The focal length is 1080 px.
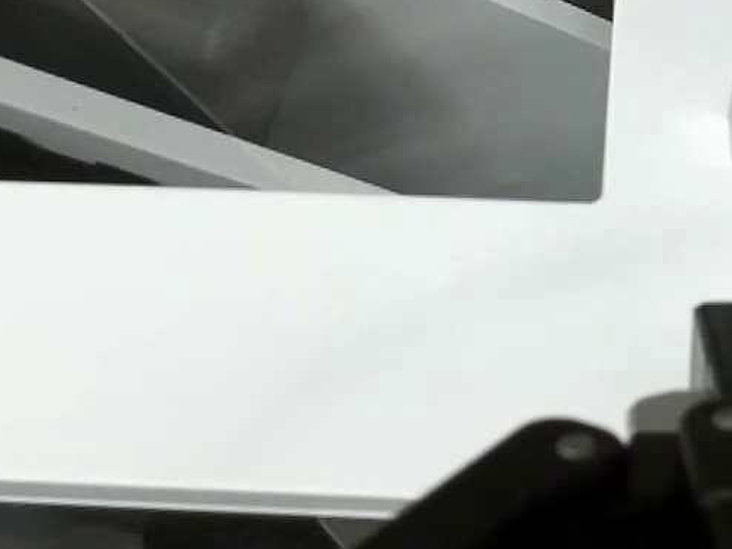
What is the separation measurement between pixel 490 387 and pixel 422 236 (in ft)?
0.116

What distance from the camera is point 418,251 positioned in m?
0.206

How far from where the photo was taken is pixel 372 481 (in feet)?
0.597

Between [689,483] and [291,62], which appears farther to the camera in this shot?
[291,62]

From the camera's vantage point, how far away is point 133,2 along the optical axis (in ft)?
2.149

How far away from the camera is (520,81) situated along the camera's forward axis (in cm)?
73.0

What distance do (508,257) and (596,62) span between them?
1.789 feet

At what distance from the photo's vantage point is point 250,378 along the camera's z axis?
197 mm

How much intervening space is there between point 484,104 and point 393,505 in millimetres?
591

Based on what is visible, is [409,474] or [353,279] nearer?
[409,474]

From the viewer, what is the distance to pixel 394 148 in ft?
2.520

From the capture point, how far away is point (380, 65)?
2.421ft

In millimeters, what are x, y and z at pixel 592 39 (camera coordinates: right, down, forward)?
(148, -157, 703)

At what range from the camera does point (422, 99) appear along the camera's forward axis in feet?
2.460

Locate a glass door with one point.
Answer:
(92, 323)

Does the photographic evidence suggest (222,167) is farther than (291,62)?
No

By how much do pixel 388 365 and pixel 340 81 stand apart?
567 mm

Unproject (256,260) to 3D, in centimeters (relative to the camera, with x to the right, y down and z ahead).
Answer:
(-2.0, -0.3, 21.1)
